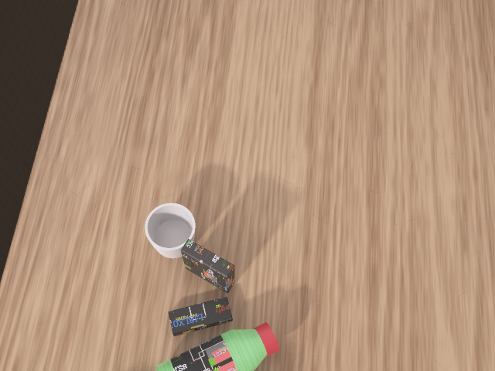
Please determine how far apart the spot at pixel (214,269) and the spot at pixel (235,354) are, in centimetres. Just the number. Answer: 8.1
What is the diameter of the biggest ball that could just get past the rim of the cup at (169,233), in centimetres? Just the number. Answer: 4.6
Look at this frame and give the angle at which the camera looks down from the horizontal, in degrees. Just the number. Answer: 66
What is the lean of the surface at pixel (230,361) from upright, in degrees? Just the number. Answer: 75
